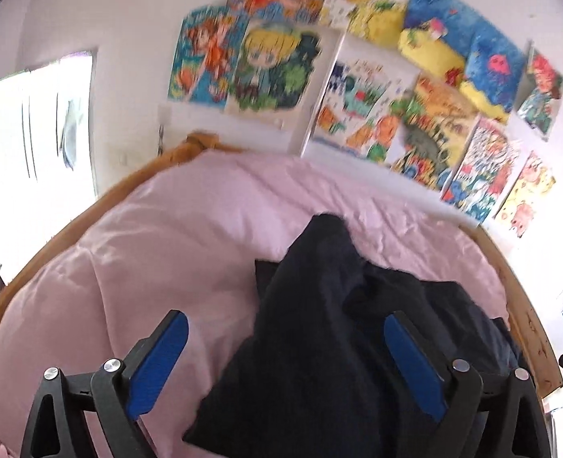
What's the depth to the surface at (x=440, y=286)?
About 29.5 cm.

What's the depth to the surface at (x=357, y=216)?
About 64.1 cm.

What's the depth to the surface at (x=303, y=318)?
About 16.8 cm.

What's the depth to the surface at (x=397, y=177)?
About 80.3 cm.

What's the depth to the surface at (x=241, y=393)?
About 11.7 cm.

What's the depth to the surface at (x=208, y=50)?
About 66.6 cm.

